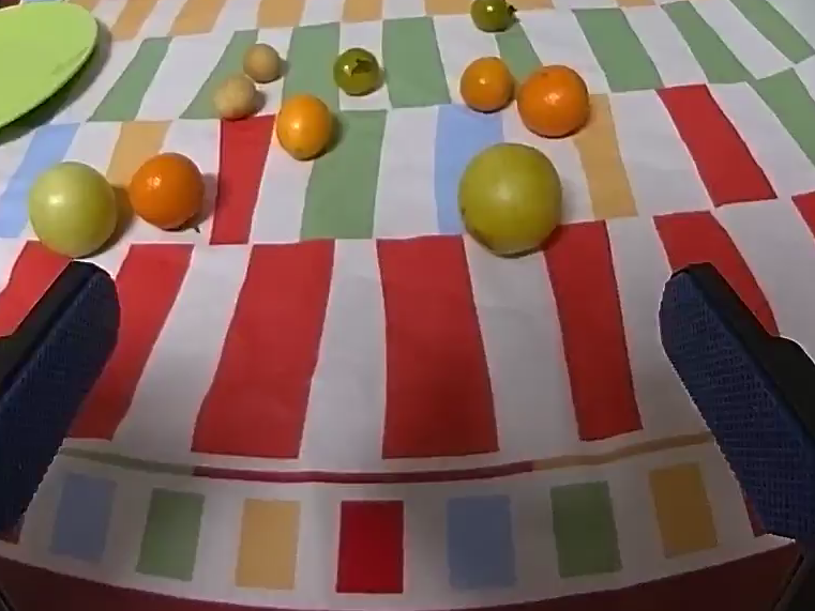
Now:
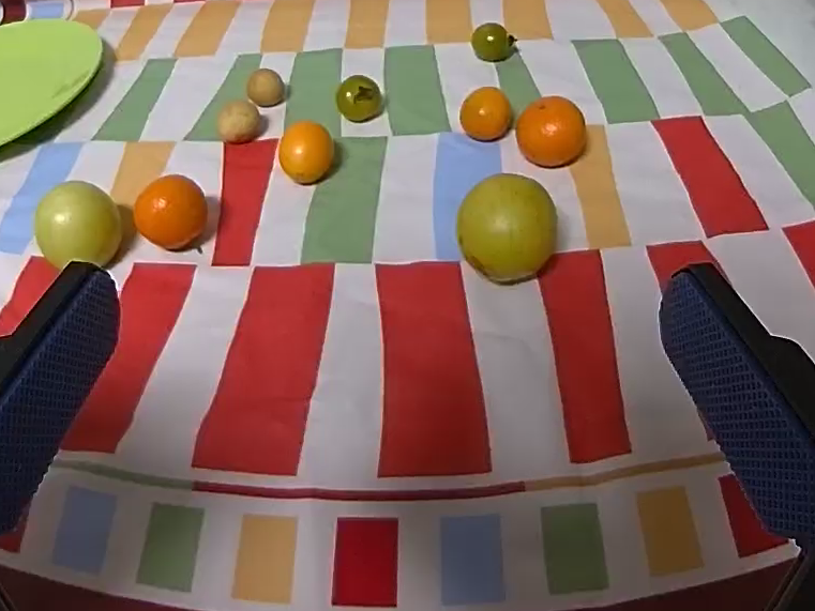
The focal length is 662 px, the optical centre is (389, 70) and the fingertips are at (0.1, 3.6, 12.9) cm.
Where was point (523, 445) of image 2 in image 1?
[530, 422]
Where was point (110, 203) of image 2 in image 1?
[106, 184]
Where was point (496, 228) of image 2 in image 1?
[499, 199]
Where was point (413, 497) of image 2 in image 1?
[419, 478]
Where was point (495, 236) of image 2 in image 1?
[498, 207]
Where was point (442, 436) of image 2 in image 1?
[447, 414]
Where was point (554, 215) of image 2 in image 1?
[558, 185]
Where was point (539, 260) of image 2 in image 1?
[543, 232]
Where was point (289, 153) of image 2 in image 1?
[287, 128]
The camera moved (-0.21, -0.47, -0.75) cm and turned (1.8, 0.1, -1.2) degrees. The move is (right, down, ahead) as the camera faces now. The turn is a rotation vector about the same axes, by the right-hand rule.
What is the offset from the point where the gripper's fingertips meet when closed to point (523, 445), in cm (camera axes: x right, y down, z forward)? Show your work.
Match in image 1: (530, 422)
Lens distortion: too large to triangulate
Estimated depth ≈ 22.9 cm
Right of the camera ≈ 5.3 cm
Down from the camera ≈ 15.0 cm
Offset = (right, down, depth) - fingertips = (5.3, 15.0, 22.9) - (0.1, 3.6, 12.9) = (5.2, 11.4, 10.0) cm
If I closed now, would that point be between the fingertips? no
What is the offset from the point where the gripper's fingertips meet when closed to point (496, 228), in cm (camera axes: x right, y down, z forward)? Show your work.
Match in image 1: (499, 199)
Lens distortion: small
Without the rotation = (499, 199) rotated by (-1.8, -0.1, 1.2) degrees = (496, 223)
Parallax in y = 223 - 228 = -5 px, too small to triangulate
Estimated depth ≈ 29.3 cm
Right of the camera ≈ 4.9 cm
Down from the camera ≈ 7.2 cm
Offset = (right, down, depth) - fingertips = (4.9, 7.2, 29.3) - (0.1, 3.6, 12.9) = (4.8, 3.6, 16.4) cm
If I closed now, would that point be between the fingertips? no
